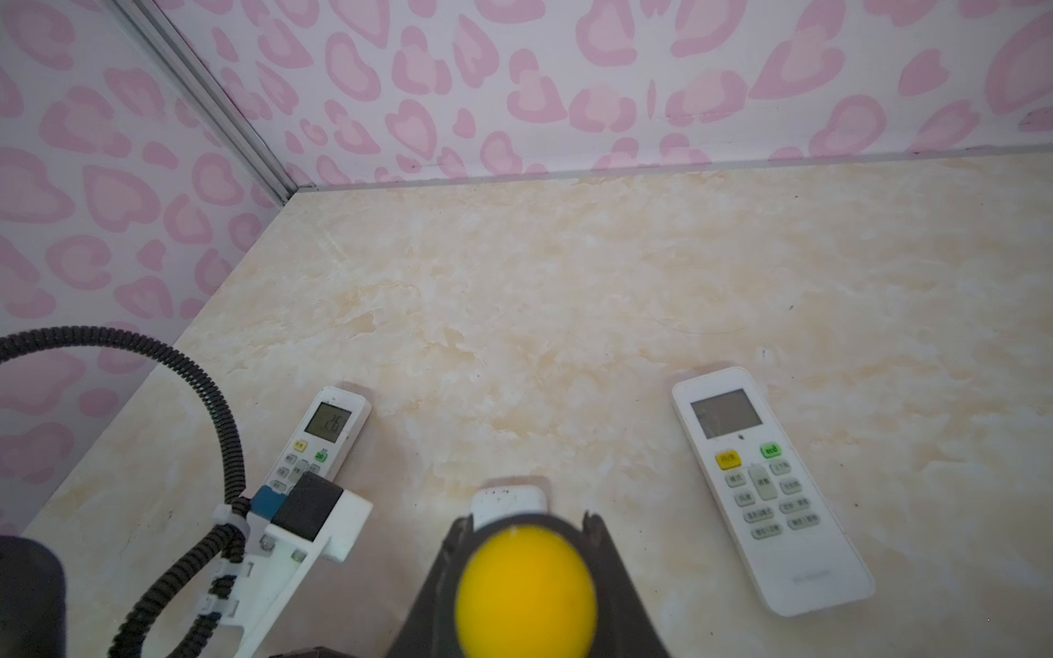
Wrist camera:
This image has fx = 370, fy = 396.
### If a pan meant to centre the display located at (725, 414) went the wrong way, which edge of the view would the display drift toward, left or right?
right

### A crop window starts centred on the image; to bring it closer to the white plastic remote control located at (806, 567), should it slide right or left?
right

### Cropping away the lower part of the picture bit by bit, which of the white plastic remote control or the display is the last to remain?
the display

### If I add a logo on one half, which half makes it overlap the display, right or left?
right

